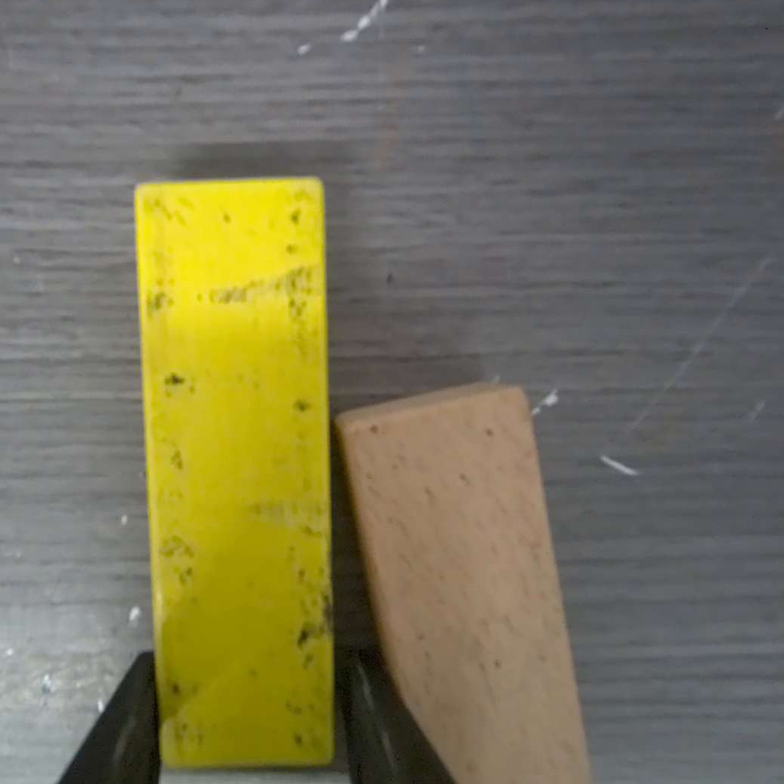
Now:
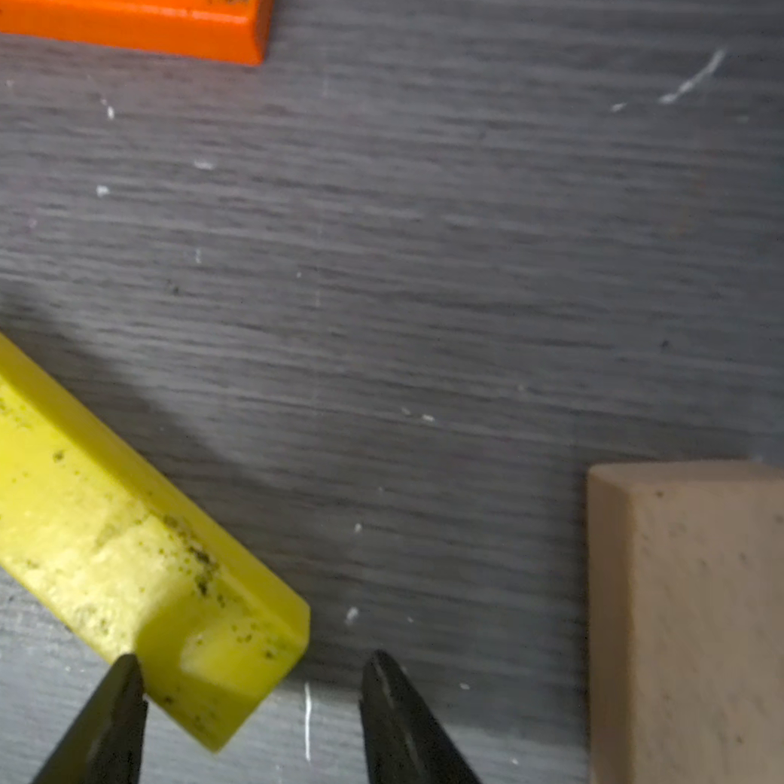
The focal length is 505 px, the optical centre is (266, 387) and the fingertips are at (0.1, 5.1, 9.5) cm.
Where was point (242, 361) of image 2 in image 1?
out of view
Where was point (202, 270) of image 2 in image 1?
out of view
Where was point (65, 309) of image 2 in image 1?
out of view
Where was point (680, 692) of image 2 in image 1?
[432, 628]
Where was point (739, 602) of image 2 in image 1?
[472, 524]
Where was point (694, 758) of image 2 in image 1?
[460, 693]
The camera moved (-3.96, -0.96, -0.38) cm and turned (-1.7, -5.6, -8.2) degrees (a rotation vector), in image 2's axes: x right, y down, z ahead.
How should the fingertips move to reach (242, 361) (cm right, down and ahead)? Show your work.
Same point in image 1: out of view, so can't triangulate
Depth by eye ≈ 10.3 cm
Right of the camera = (x − centre x) × depth / focal length = (242 − 266) × 10.3 / 505 = -0.5 cm
Down from the camera = (y − centre y) × depth / focal length = (361 − 387) × 10.3 / 505 = -0.5 cm
From the fingertips = (right, down, depth) − fingertips = (-0.5, -0.5, 10.3) − (0.1, 5.1, 9.5) = (-0.6, -5.6, 0.8) cm
If I closed now, would that point be between the fingertips? no
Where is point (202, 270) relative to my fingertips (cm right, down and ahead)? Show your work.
Same point in image 1: out of view, so can't triangulate
Depth by eye ≈ 10.2 cm
Right of the camera ≈ -1.3 cm
Down from the camera ≈ -2.2 cm
From the fingertips = (right, down, depth) − fingertips = (-1.3, -2.2, 10.2) − (0.1, 5.1, 9.5) = (-1.4, -7.3, 0.7) cm
If I closed now, would that point be between the fingertips? no
